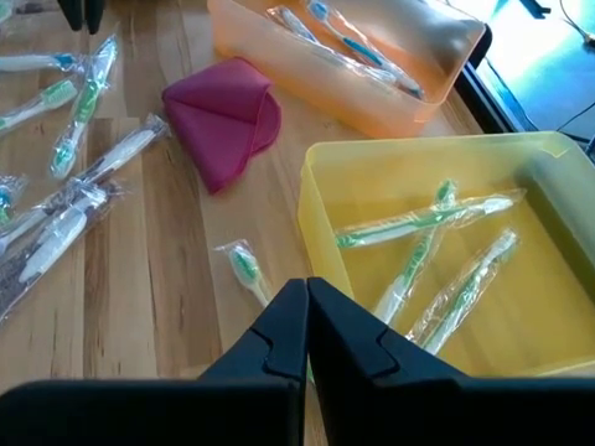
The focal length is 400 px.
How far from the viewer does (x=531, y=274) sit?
0.355 meters

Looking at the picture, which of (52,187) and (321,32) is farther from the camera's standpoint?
(321,32)

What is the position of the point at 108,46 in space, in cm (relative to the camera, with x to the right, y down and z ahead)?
(-19.4, -18.1, 39.6)

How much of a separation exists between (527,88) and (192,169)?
230.2cm

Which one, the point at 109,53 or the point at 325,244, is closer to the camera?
the point at 325,244

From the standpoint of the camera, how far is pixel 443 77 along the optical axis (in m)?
0.477

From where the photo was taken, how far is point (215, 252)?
11.93 inches

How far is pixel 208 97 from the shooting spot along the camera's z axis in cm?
36.2

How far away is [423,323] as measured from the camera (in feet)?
0.991

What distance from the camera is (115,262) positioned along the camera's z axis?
0.281 meters

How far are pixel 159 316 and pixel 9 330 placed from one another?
0.302 feet

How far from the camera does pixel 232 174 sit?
334mm

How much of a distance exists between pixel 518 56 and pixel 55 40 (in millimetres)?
2540

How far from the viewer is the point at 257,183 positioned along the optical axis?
0.346 meters

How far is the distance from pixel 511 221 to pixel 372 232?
0.481 feet

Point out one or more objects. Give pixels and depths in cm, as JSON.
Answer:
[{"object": "yellow bin", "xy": [594, 304], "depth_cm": 35.0}, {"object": "orange bin", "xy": [365, 104], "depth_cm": 38.7}]

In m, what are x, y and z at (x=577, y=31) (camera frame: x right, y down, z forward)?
(1.754, -1.206, 2.606)

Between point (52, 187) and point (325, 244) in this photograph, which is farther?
point (52, 187)
